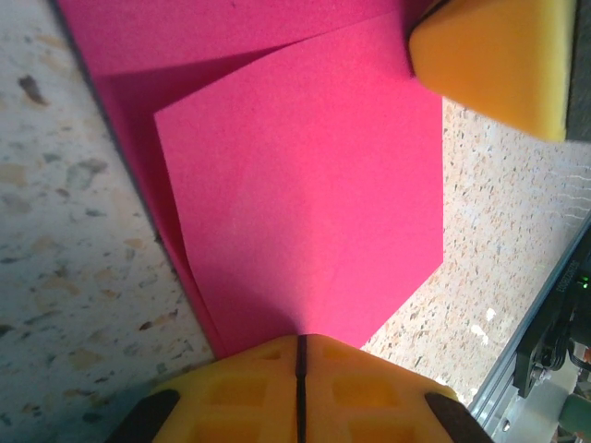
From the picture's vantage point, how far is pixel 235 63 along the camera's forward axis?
0.206ft

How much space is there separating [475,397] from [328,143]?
0.228 meters

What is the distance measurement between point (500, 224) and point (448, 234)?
2.36 inches

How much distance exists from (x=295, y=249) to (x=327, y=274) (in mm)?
15

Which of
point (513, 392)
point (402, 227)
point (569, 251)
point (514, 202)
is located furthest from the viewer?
point (569, 251)

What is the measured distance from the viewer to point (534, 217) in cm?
22.0

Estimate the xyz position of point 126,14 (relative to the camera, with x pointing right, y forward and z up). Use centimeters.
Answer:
(-2.4, 5.0, 2.9)

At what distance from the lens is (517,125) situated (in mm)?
80

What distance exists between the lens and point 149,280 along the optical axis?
2.45 inches

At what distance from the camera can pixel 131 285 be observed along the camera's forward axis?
0.198ft

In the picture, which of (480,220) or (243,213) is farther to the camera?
(480,220)

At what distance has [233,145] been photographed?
0.217 ft

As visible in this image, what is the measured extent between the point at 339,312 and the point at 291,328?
0.061ft

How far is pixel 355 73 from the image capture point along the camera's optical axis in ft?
0.273

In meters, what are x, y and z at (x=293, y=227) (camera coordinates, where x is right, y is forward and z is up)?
(-0.001, 0.082, -0.001)

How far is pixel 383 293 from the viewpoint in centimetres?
11.7

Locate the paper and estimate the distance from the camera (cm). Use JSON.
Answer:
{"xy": [307, 181], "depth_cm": 8.1}

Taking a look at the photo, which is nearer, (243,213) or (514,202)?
(243,213)
